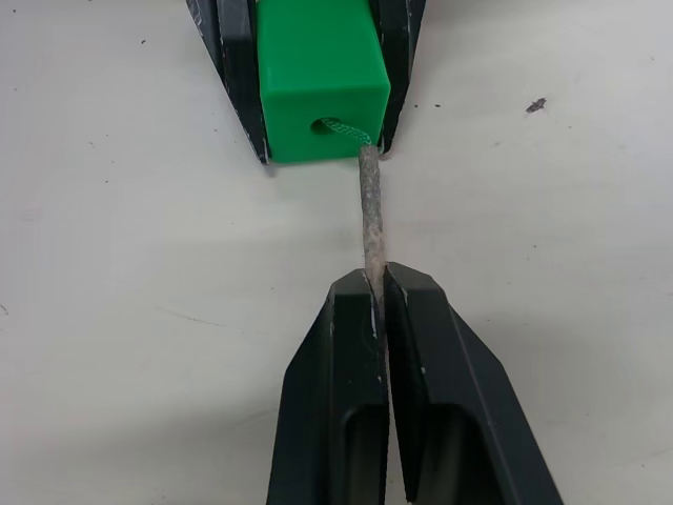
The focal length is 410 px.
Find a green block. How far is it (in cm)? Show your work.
Location: (319, 49)
Opposite edges: (260, 82), (386, 74)
Apparent span = sqrt((386 - 260)**2 + (82 - 74)**2) = 126 px
True span ~ 2.7 cm
Depth = focal length * true span / apparent span = 410 * 2.7 / 126 = 8.8 cm
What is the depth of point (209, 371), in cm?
9.4
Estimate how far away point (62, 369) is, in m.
0.095
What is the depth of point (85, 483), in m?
0.086
